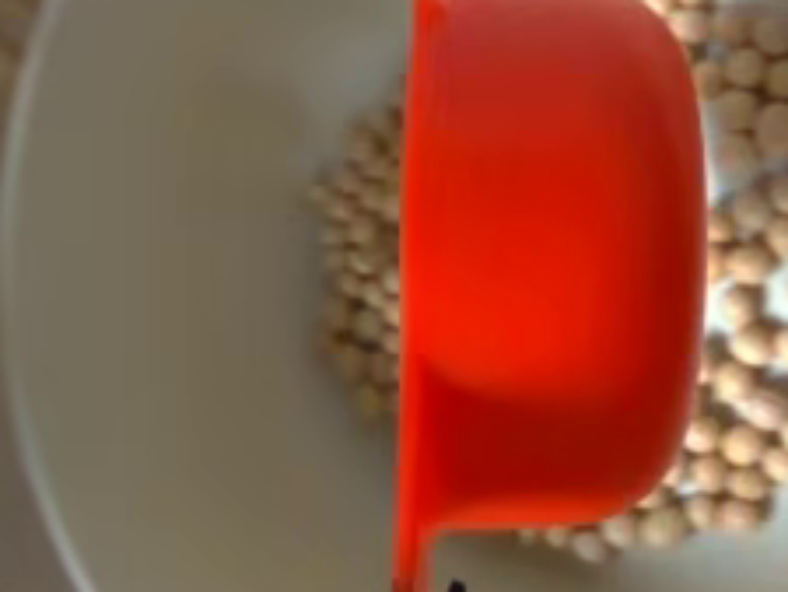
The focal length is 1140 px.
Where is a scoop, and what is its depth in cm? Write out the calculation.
Location: (551, 190)
Endpoints: (404, 332), (698, 341)
Size in the image = √((698 - 404)² + (341 - 332)²) = 294 px
Real size ≈ 2.6 cm
Depth = focal length × real size / size in the image = 1140 × 2.6 / 294 = 10.1 cm
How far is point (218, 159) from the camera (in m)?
0.223
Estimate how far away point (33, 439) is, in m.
0.197
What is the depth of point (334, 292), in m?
0.235
